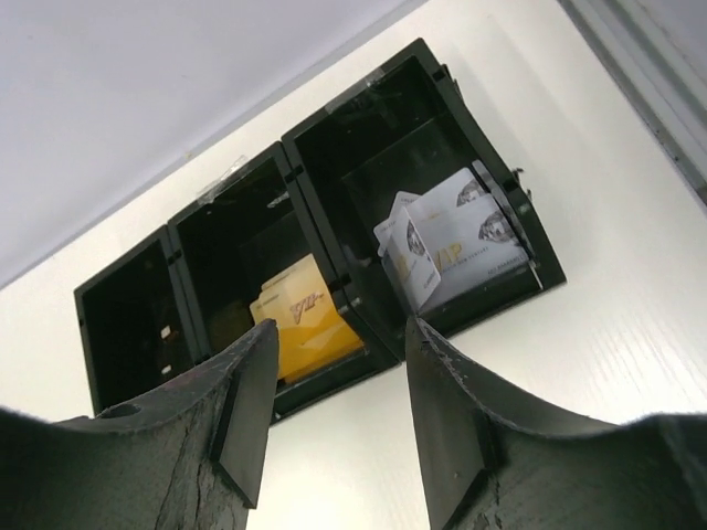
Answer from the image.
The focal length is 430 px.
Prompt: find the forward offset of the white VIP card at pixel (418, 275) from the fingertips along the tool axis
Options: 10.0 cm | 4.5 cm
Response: 10.0 cm

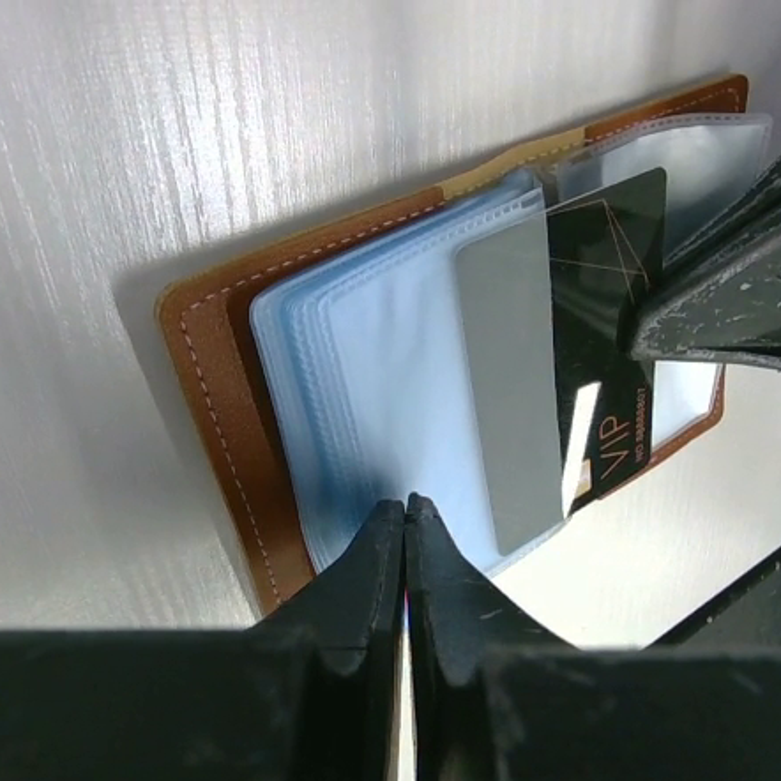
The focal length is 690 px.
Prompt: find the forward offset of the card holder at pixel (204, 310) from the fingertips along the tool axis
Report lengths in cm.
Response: 0.5 cm

